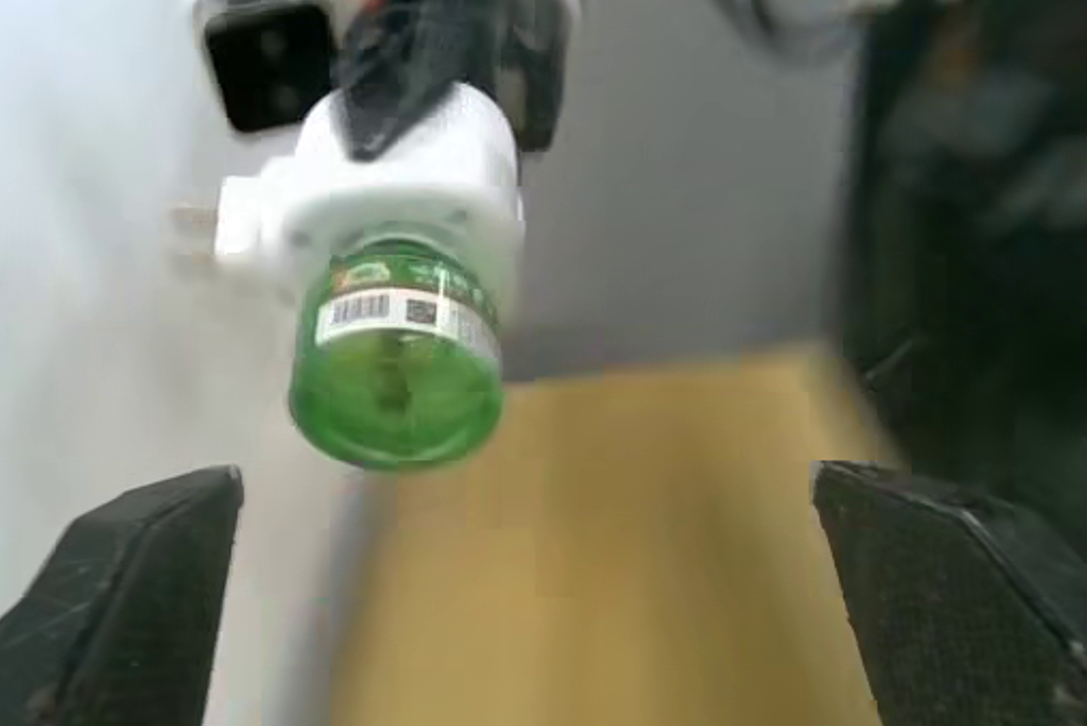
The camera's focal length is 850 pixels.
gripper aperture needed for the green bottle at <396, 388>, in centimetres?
3.5 centimetres

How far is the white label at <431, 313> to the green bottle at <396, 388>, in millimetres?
16 millimetres

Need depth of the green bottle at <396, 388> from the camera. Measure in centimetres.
14.8 centimetres

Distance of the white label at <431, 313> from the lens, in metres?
0.139 metres

